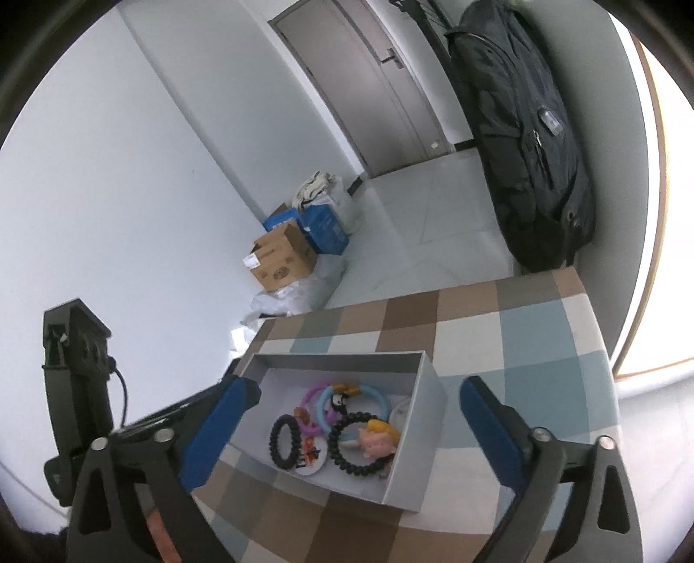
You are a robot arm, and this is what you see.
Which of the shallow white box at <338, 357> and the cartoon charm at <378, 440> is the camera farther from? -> The shallow white box
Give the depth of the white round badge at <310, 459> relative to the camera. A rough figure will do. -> 8 inches
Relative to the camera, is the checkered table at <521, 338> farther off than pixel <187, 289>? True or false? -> False
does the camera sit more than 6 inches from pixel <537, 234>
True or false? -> True
